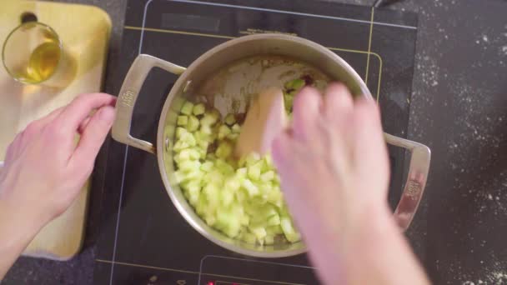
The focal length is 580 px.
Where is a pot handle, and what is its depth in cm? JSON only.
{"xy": [132, 98], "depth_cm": 58.8}
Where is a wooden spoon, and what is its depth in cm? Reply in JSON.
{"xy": [262, 123], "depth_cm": 64.3}
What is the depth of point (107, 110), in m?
0.609
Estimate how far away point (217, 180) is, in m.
0.645
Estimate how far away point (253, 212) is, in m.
0.641
